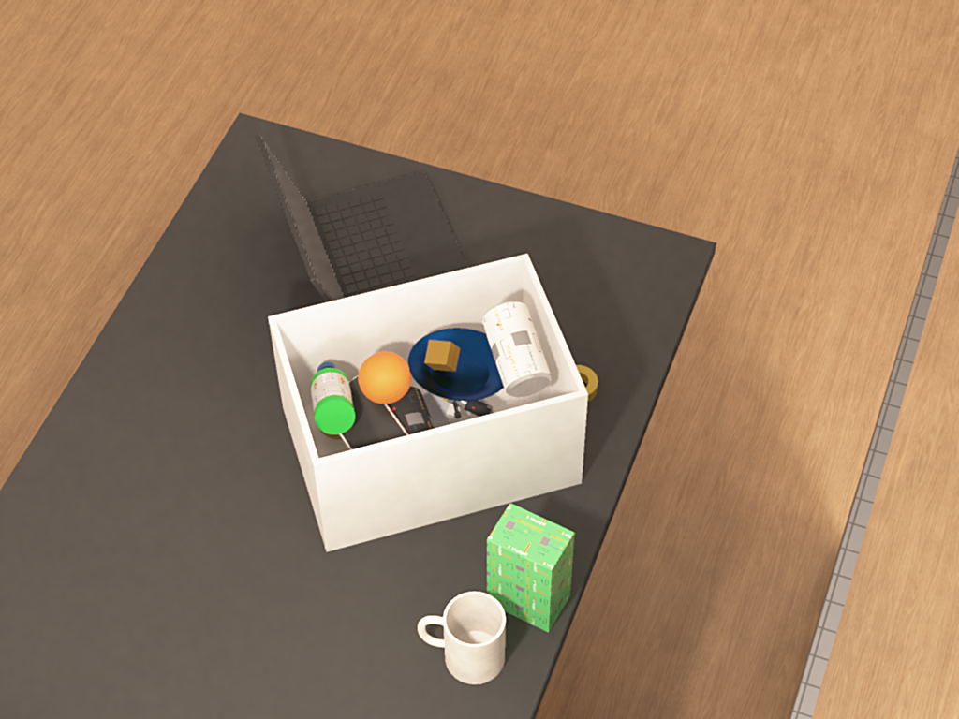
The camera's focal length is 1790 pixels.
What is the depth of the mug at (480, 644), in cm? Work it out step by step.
Real span ~ 11.2 cm
Opposite edges: (448, 605), (501, 669)
Span in the image = sqrt((501 - 448)**2 + (669 - 605)**2) = 83 px
Distance from the camera = focal length * real span / span in the image = 1790 * 11.2 / 83 = 241.5 cm
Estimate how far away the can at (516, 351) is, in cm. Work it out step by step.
Real span ~ 13.2 cm
Opposite edges: (501, 304), (531, 393)
Span in the image = sqrt((531 - 501)**2 + (393 - 304)**2) = 94 px
Distance from the camera = focal length * real span / span in the image = 1790 * 13.2 / 94 = 251.4 cm
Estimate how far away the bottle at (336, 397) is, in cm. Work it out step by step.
Real span ~ 5.2 cm
Opposite edges: (313, 401), (350, 395)
Span in the image = sqrt((350 - 313)**2 + (401 - 395)**2) = 37 px
Distance from the camera = focal length * real span / span in the image = 1790 * 5.2 / 37 = 251.6 cm
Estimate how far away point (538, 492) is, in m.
2.565
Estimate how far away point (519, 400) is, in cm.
266.6
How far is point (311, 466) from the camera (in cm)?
238.8
